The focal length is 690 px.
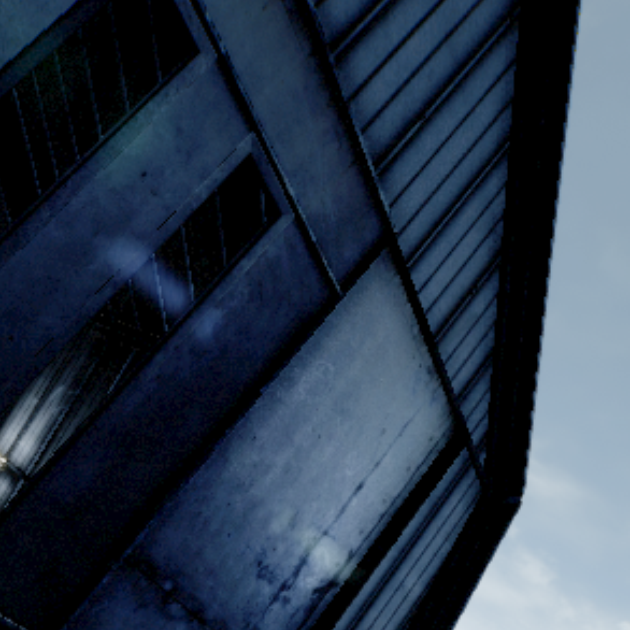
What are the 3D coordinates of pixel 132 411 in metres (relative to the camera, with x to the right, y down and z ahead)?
(-1.57, 0.84, 5.77)

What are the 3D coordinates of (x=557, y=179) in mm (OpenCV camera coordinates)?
(3122, -1666, 9722)

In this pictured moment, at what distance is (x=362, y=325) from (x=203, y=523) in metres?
2.89

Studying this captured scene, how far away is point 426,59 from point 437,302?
2.76 m

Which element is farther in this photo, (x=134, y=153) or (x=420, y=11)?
(x=420, y=11)

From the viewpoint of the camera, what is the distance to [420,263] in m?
8.61

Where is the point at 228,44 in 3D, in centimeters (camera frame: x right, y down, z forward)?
(-70, -208, 585)

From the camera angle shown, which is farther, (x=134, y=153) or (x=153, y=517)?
(x=153, y=517)

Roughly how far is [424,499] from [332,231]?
4440mm

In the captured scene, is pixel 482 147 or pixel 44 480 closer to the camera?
pixel 44 480

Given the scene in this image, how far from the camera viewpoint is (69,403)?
19407 mm

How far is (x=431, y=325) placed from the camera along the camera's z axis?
9065mm

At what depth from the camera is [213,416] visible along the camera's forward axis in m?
6.46

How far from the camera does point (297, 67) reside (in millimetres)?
6419

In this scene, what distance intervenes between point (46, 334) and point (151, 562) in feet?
8.82

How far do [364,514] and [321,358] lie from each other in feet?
8.45

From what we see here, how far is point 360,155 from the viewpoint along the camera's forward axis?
23.7 ft

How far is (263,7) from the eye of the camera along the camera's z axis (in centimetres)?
604

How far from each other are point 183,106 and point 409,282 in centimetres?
370

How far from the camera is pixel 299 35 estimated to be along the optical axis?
251 inches

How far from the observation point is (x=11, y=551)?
5148 mm

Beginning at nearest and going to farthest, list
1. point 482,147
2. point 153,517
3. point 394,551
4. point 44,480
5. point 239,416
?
point 44,480, point 153,517, point 239,416, point 482,147, point 394,551

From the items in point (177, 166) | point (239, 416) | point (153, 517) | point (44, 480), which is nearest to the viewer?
point (44, 480)
